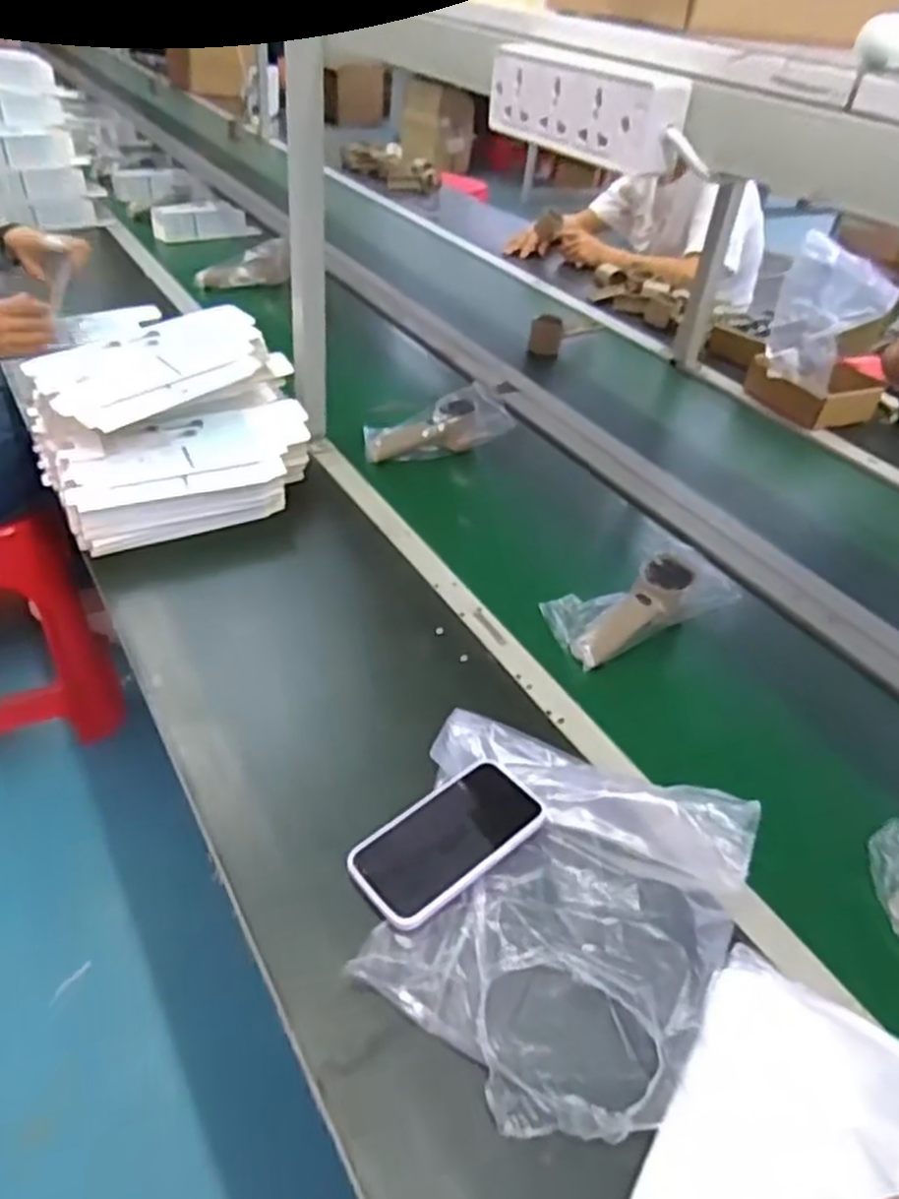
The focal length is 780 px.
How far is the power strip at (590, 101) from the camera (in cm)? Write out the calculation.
Edge pixels: (491, 82), (683, 127)
Real size ≈ 12.8 cm
Size in the image = √((683 − 491)² + (127 − 82)²) = 197 px
Depth = focal length × real size / size in the image = 780 × 12.8 / 197 = 50.7 cm
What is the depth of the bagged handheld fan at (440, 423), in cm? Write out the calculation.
Edge pixels: (367, 460), (502, 405)
Real size ≈ 20.0 cm
Size in the image = √((502 − 367)² + (460 − 405)²) = 146 px
Depth = focal length × real size / size in the image = 780 × 20.0 / 146 = 106.8 cm
